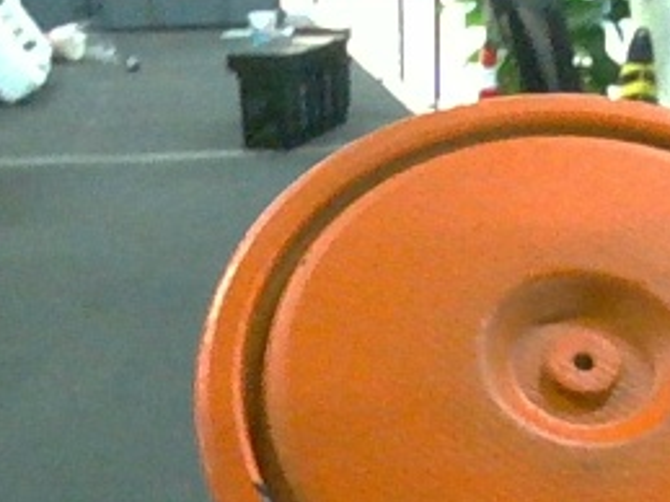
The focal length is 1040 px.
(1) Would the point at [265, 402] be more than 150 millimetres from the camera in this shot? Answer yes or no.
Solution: No
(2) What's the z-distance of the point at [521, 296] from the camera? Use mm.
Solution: It's about 65 millimetres away.
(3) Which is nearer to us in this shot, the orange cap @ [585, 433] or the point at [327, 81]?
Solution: The closer one is the orange cap @ [585, 433].
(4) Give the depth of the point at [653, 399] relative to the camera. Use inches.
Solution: The depth is 2.5 inches.
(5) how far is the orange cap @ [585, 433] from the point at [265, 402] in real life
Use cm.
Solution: The distance is about 2.0 centimetres.
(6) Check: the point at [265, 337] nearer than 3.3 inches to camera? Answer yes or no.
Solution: Yes
